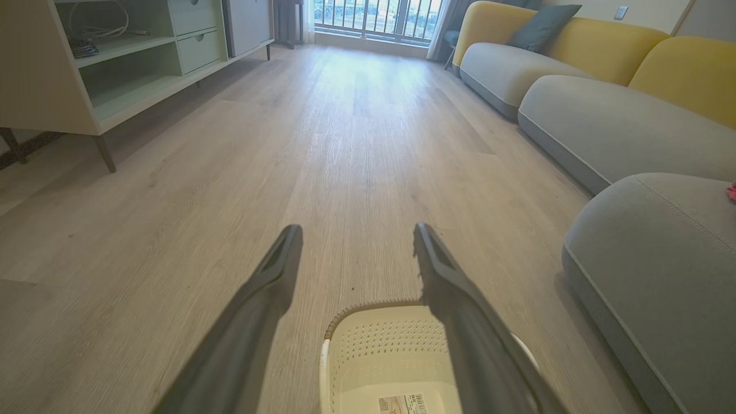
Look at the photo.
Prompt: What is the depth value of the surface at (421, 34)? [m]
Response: 3.70m from the camera.

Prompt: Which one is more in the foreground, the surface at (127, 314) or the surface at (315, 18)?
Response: The closer one is the surface at (127, 314).

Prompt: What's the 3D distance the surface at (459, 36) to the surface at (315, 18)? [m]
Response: I get 1.75m.

